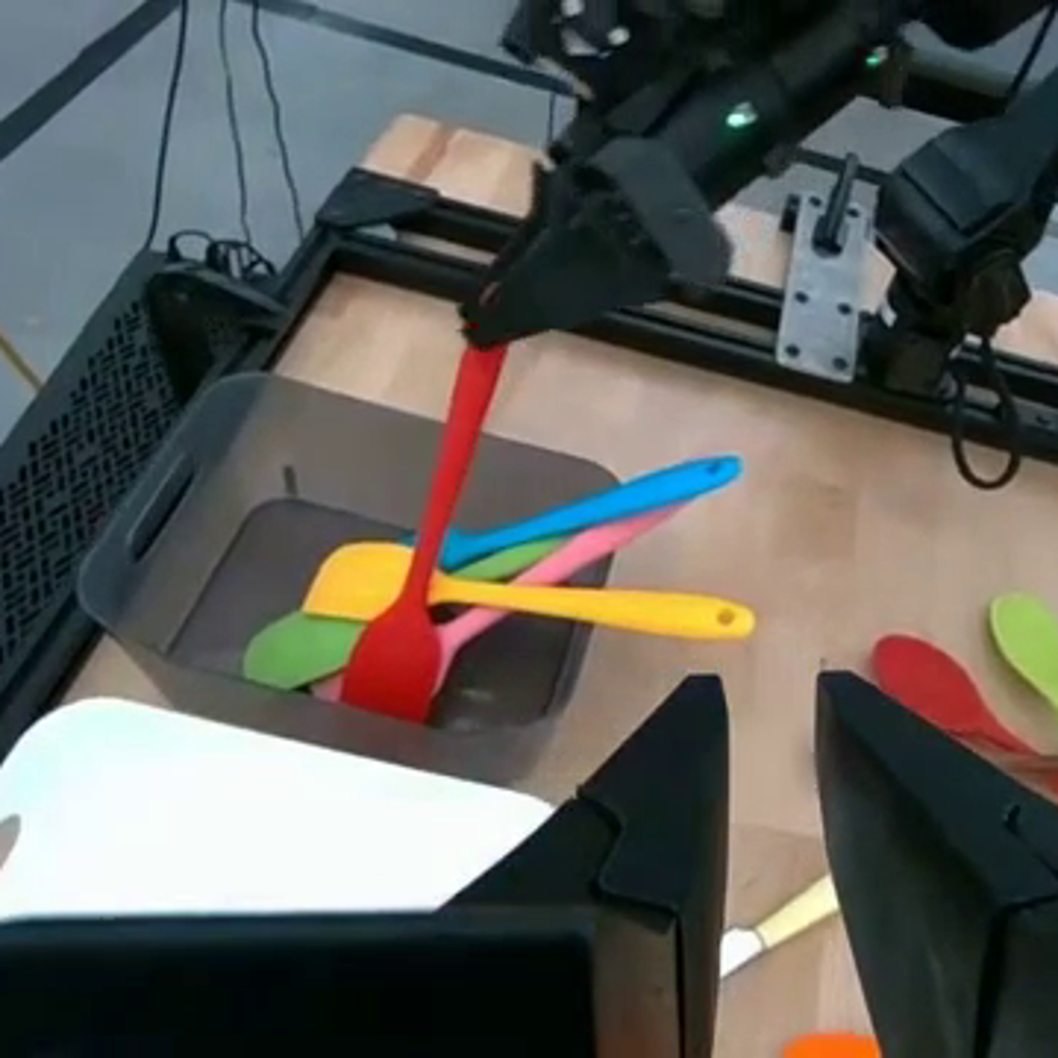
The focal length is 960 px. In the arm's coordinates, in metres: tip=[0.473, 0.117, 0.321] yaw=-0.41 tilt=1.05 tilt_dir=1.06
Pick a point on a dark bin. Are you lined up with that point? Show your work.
Dark bin: at (168, 559)
Where the gripper would land if lowered vertically: below the image
Error right in the image ≈ -0.191 m
Error up in the image ≈ 0.205 m
Image right, in the arm's axes = (cos(yaw), sin(yaw)) = (cos(-0.41), sin(-0.41)) = (0.917, -0.399)
Image up, in the arm's axes = (-sin(yaw), cos(yaw)) = (0.399, 0.917)
Move = error right × image right + error up × image up = -0.191 × (0.917, -0.399) + 0.205 × (0.399, 0.917) = (-0.093, 0.264) m
Goal = tip + move = (0.473, 0.117) + (-0.093, 0.264) = (0.380, 0.381) m
Distance to move = √((-0.093)² + 0.264²) = 0.280 m
Lined up (within 0.02 m)? 0.280 ≥ 0.02, so no
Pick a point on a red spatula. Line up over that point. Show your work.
Red spatula: at (424, 545)
Where the gripper would land if lowered vertically: below the image
Error right in the image ≈ -0.075 m
Error up in the image ≈ 0.191 m
Image right, in the arm's axes = (cos(yaw), sin(yaw)) = (cos(-0.41), sin(-0.41)) = (0.917, -0.399)
Image up, in the arm's axes = (-sin(yaw), cos(yaw)) = (0.399, 0.917)
Move = error right × image right + error up × image up = -0.075 × (0.917, -0.399) + 0.191 × (0.399, 0.917) = (0.007, 0.205) m
Goal = tip + move = (0.473, 0.117) + (0.007, 0.205) = (0.480, 0.322) m
Distance to move = √(0.007² + 0.205²) = 0.205 m
Lined up to begin with (within 0.02 m)? 0.205 ≥ 0.02, so no
